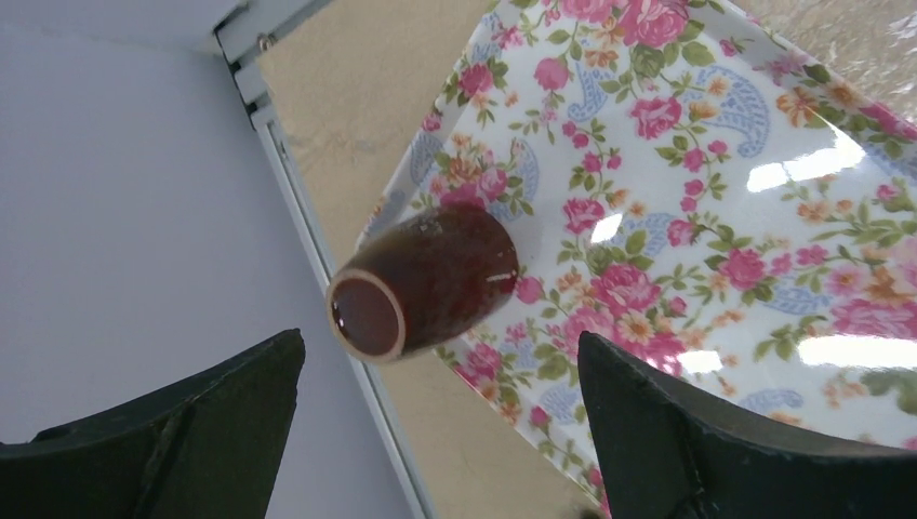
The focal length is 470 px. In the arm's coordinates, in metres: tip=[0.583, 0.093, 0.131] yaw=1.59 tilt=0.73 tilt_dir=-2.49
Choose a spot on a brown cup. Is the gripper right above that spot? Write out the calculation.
Brown cup: pixel (425, 281)
Spot straight below the gripper: (545, 262)
Offset right in the image ≈ -0.029 m
Offset up in the image ≈ 0.006 m, ignoring height (the point only appears below the landing spot because of the viewpoint)
Image right, in the arm's axes = (cos(yaw), sin(yaw)) = (cos(1.59), sin(1.59)) = (-0.019, 1.000)
Image up, in the arm's axes = (-sin(yaw), cos(yaw)) = (-1.000, -0.019)
Move = offset right × image right + offset up × image up = -0.029 × (-0.019, 1.000) + 0.006 × (-1.000, -0.019) = (-0.005, -0.029) m
Goal = tip + move = (0.583, 0.093) + (-0.005, -0.029) = (0.578, 0.064) m
Distance to move = √((-0.005)² + (-0.029)²) = 0.029 m
Lined up (within 0.02 m)? 0.029 ≥ 0.02, so no
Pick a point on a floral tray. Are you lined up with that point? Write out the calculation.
Floral tray: pixel (692, 175)
Spot straight below the gripper: (545, 262)
Offset right in the image ≈ 0.063 m
Offset up in the image ≈ 0.048 m
Image right, in the arm's axes = (cos(yaw), sin(yaw)) = (cos(1.59), sin(1.59)) = (-0.019, 1.000)
Image up, in the arm's axes = (-sin(yaw), cos(yaw)) = (-1.000, -0.019)
Move = offset right × image right + offset up × image up = 0.063 × (-0.019, 1.000) + 0.048 × (-1.000, -0.019) = (-0.049, 0.062) m
Goal = tip + move = (0.583, 0.093) + (-0.049, 0.062) = (0.534, 0.155) m
Distance to move = √((-0.049)² + 0.062²) = 0.079 m
Lined up (within 0.02 m)? 0.079 ≥ 0.02, so no
